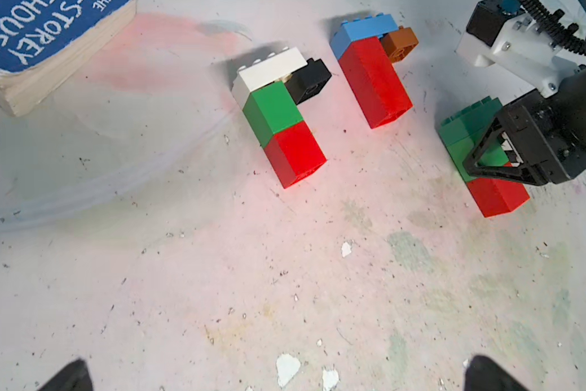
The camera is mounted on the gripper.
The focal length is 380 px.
**Is the red square located at (296, 155) to your left, gripper-wise?**
No

**How far off is the green square located at (269, 111) from the hand's fingertips?**
~234mm

**How far ahead of your fingertips is the red square located at (296, 155), counting only the way the gripper faces?**
~211mm

